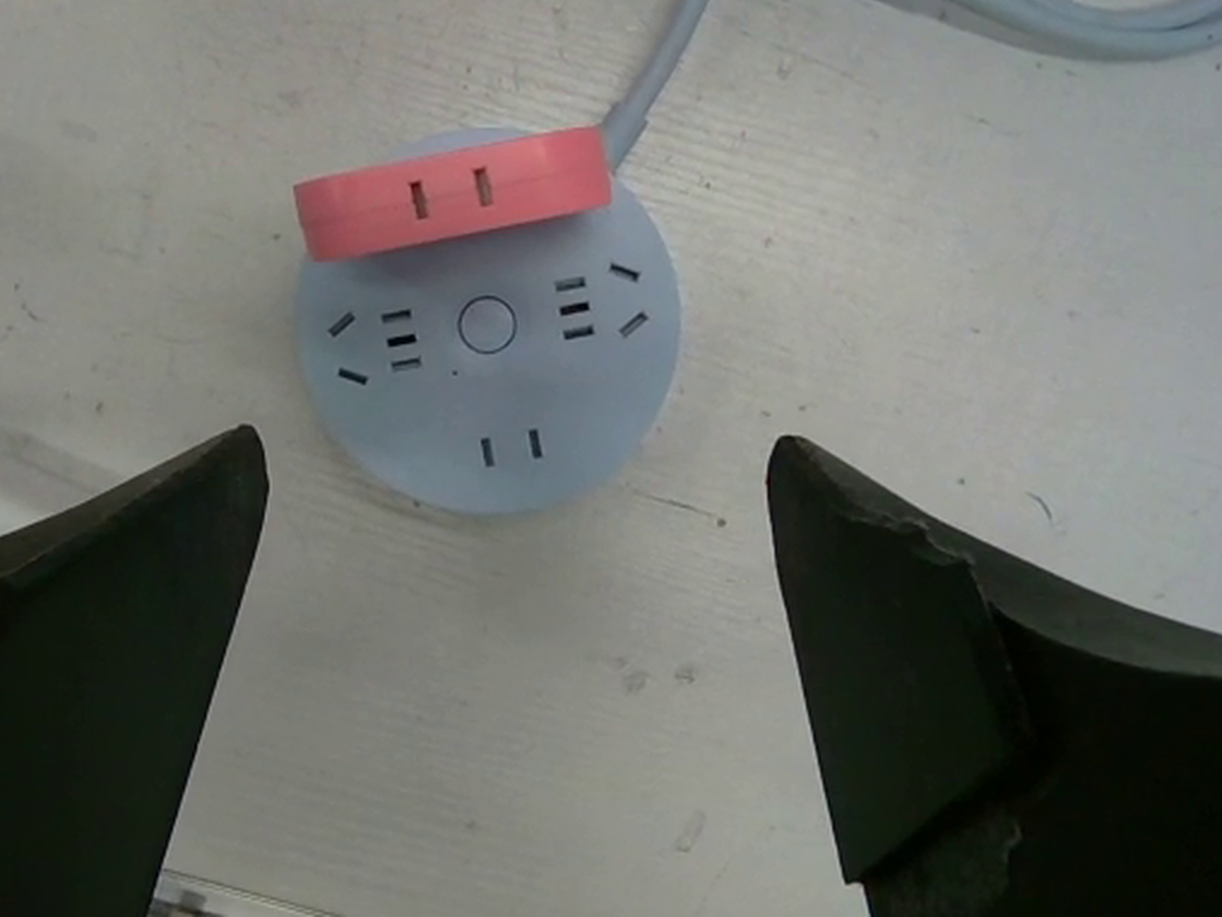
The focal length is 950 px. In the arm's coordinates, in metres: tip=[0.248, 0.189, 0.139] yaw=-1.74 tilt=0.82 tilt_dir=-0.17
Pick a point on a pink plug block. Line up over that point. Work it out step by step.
Pink plug block: pixel (540, 176)
Going straight down, the gripper lands at: (528, 391)
Gap right in the picture ≈ 0.004 m
Gap up in the picture ≈ 0.049 m
Picture right, in the arm's axes = (cos(yaw), sin(yaw)) = (cos(-1.74), sin(-1.74)) = (-0.168, -0.986)
Picture up, in the arm's axes = (-sin(yaw), cos(yaw)) = (0.986, -0.168)
Move = gap right × picture right + gap up × picture up = 0.004 × (-0.168, -0.986) + 0.049 × (0.986, -0.168) = (0.048, -0.012) m
Goal = tip + move = (0.248, 0.189) + (0.048, -0.012) = (0.296, 0.177) m
Length of the move = √(0.048² + (-0.012)²) = 0.049 m
Lined up before moving (within 0.02 m)? 0.049 ≥ 0.02, so no
